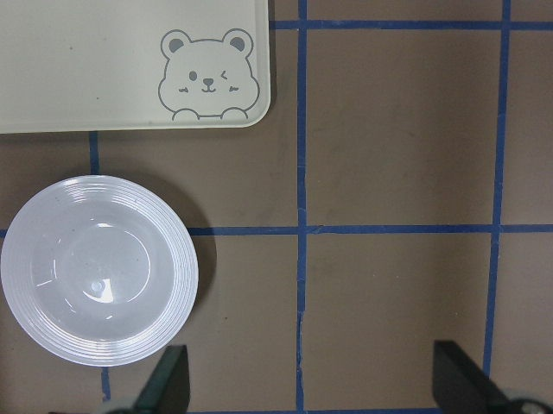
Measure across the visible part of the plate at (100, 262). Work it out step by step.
Real size ≈ 22.4 cm
Edge pixels: (99, 176), (99, 366)
Apparent size = 366 - 176 = 190 px
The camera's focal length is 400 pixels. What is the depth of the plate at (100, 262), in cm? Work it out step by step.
Distance = focal length · real size / apparent size = 400 · 22.4 / 190 = 47.2 cm
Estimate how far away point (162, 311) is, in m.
0.476
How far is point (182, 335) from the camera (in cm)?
50.1
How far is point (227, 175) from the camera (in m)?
0.476
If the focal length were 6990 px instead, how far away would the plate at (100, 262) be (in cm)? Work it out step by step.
Distance = focal length · real size / apparent size = 6990 · 22.4 / 190 = 824.1 cm
